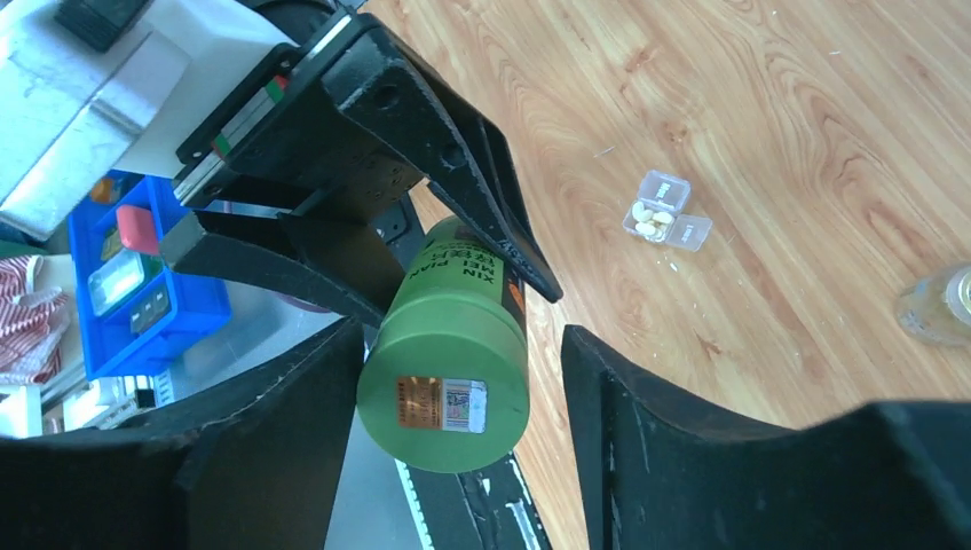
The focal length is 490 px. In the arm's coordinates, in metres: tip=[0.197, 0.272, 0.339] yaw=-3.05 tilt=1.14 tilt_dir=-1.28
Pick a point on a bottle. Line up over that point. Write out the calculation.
Bottle: pixel (443, 386)
Where the gripper would land: (461, 331)
Offset right in the image ≈ 0.001 m
Offset up in the image ≈ -0.016 m
Image right, in the arm's axes = (cos(yaw), sin(yaw)) = (cos(-3.05), sin(-3.05)) = (-0.996, -0.091)
Image up, in the arm's axes = (-sin(yaw), cos(yaw)) = (0.091, -0.996)
Move = offset right * image right + offset up * image up = 0.001 * (-0.996, -0.091) + (-0.016) * (0.091, -0.996) = (-0.002, 0.016) m
Goal = tip + move = (0.197, 0.272) + (-0.002, 0.016) = (0.195, 0.288) m
Length of the move = sqrt((-0.002)^2 + 0.016^2) = 0.016 m
Lined up before moving (within 0.02 m)? 0.016 < 0.02, so yes
